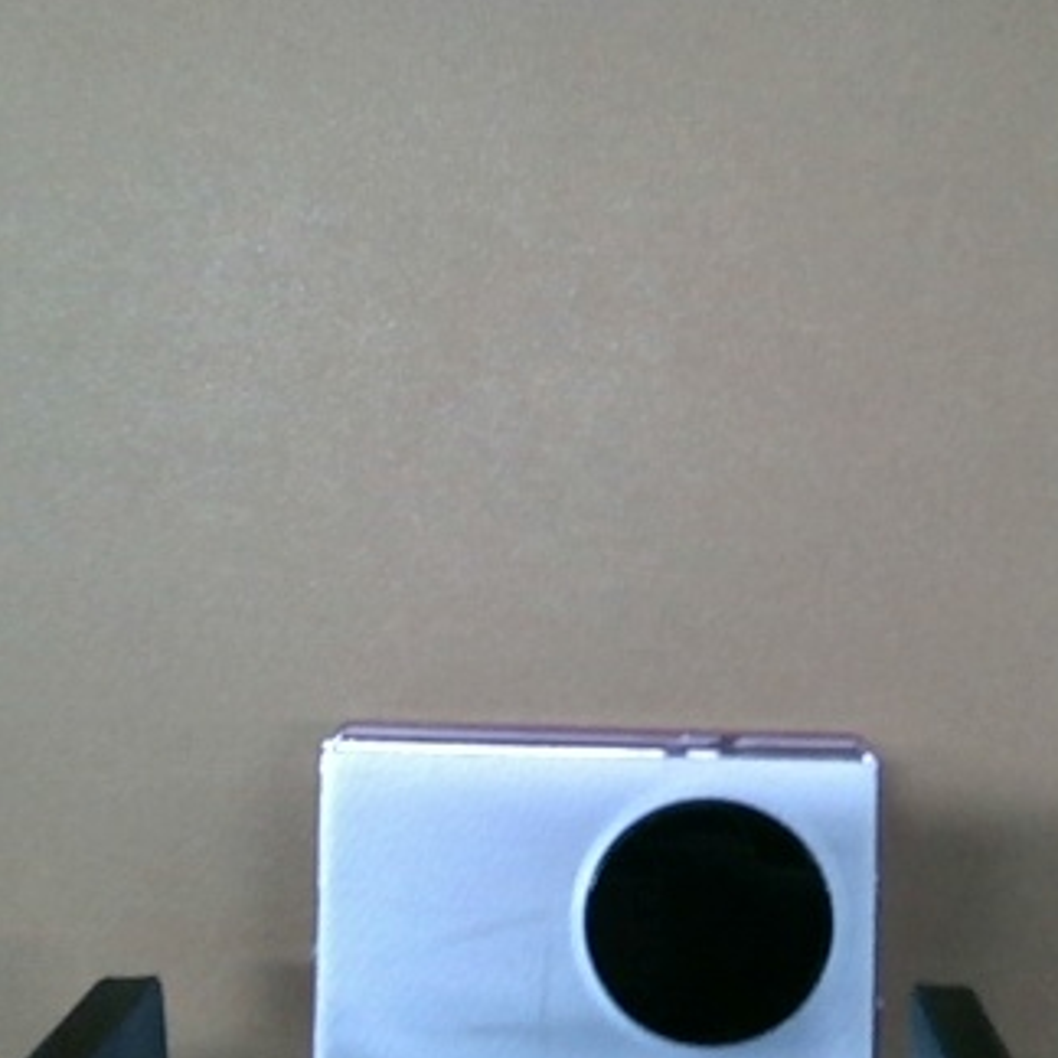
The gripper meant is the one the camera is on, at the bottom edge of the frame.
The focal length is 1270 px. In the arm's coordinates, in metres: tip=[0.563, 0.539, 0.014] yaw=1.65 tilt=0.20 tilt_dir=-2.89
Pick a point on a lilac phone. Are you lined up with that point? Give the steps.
Lilac phone: pixel (595, 1030)
Going straight down, the gripper lands at: (548, 1016)
Offset right in the image ≈ 0.007 m
Offset up in the image ≈ 0.001 m
Image right, in the arm's axes = (cos(yaw), sin(yaw)) = (cos(1.65), sin(1.65)) = (-0.079, 0.997)
Image up, in the arm's axes = (-sin(yaw), cos(yaw)) = (-0.997, -0.079)
Move = offset right · image right + offset up · image up = 0.007 · (-0.079, 0.997) + 0.001 · (-0.997, -0.079) = (-0.002, 0.007) m
Target = tip + move = (0.563, 0.539) + (-0.002, 0.007) = (0.561, 0.546) m
Length of the move = √((-0.002)² + 0.007²) = 0.007 m
Lined up (within 0.02 m)? 0.007 < 0.02, so yes
